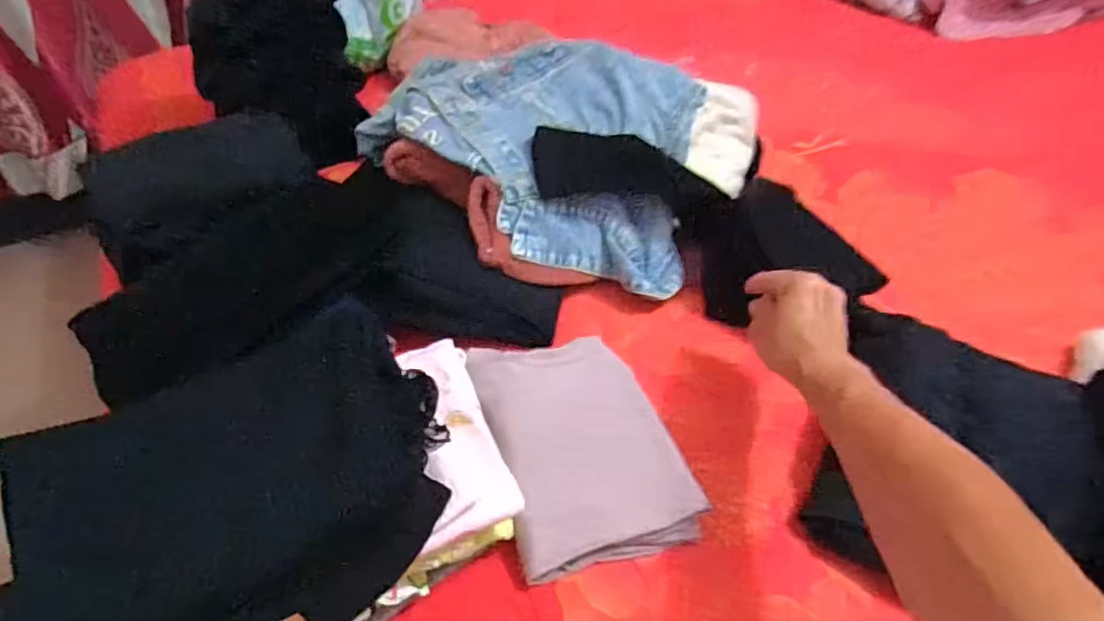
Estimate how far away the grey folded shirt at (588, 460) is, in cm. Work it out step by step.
Endpoints: (572, 340), (632, 558)
True size ≈ 19.1 cm
Size in the image = √((632 - 572)² + (558 - 340)²) = 226 px
Focal length ≈ 610 px
Distance = focal length × true size / size in the image = 610 × 19.1 / 226 = 51.6 cm
